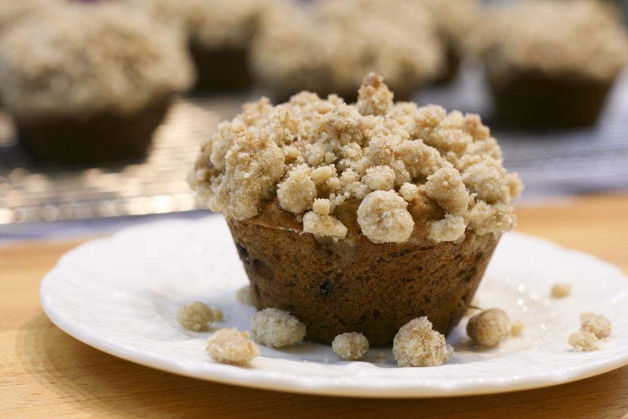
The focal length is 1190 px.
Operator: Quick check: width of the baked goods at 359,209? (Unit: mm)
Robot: 79 millimetres
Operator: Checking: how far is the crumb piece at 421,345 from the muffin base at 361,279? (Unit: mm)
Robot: 24 millimetres
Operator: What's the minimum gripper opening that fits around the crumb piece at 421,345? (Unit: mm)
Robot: 12 millimetres
